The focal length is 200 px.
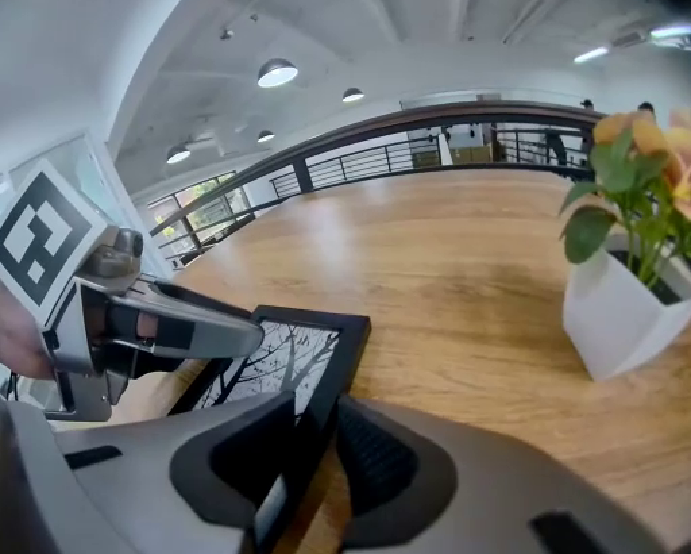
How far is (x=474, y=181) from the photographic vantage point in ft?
1.52

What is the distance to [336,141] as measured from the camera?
0.78m

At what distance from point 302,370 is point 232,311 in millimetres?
86

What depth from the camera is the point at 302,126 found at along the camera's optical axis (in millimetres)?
4921

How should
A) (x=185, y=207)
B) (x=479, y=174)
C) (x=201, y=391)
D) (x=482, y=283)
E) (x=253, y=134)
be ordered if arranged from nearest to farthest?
(x=201, y=391) < (x=482, y=283) < (x=479, y=174) < (x=185, y=207) < (x=253, y=134)

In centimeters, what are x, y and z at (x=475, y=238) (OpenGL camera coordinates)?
(15.9, 4.8, -23.3)

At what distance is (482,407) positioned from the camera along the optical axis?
0.290 feet

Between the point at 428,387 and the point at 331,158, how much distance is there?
580.3cm

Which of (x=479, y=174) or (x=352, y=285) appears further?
(x=479, y=174)

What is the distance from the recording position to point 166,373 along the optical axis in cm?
14.5

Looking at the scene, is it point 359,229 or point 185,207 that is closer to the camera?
point 359,229

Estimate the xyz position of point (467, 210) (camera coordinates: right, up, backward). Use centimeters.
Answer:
(20.2, 11.1, -31.3)

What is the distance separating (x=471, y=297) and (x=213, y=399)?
8.49 inches

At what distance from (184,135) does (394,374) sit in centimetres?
546.2

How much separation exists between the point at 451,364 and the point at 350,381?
65 millimetres

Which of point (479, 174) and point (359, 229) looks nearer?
point (359, 229)

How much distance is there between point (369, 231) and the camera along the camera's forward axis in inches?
12.36

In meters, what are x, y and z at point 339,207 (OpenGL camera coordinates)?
(-0.012, 0.169, -0.487)

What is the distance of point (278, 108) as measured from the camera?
4.32 meters

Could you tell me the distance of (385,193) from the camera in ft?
1.64

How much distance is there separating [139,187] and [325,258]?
5.12m

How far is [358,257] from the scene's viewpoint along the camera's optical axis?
0.828 feet

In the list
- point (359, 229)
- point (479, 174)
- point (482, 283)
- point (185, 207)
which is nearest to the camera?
point (482, 283)
